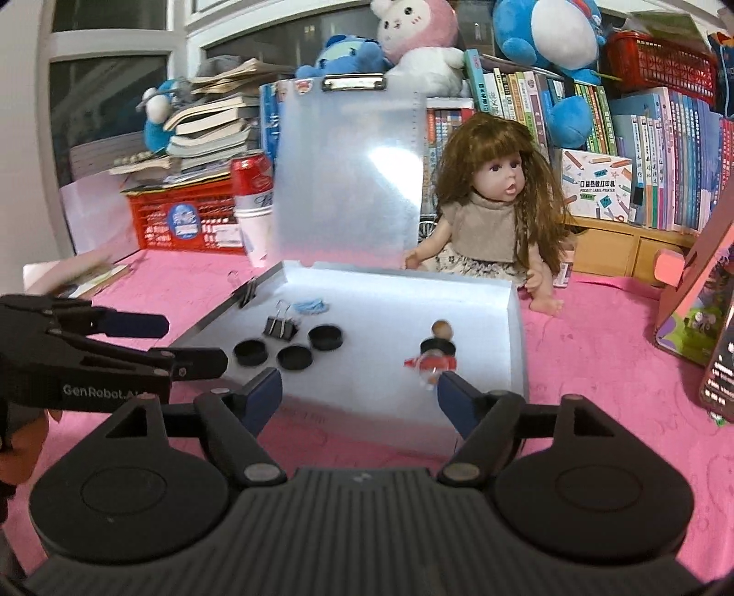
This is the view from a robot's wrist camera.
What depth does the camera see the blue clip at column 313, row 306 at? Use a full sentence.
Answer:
The blue clip at column 313, row 306 has a depth from the camera of 15.1 in.
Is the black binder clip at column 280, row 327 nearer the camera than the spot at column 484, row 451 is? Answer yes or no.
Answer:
no
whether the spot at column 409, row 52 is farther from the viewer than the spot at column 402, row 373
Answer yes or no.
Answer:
yes
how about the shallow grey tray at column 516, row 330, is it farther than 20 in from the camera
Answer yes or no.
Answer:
no
